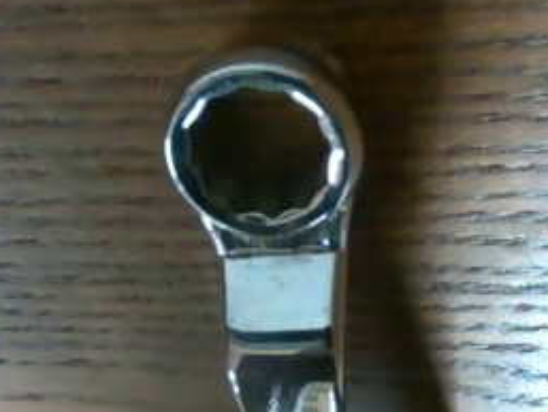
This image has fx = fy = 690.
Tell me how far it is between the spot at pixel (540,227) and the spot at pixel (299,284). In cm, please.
2.8 centimetres

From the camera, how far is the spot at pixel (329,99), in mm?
68 millimetres

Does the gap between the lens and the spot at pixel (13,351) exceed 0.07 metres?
Yes

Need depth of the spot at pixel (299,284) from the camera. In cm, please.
7.5 centimetres

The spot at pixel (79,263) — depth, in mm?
86 millimetres

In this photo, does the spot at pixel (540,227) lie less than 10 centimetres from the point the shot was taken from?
Yes

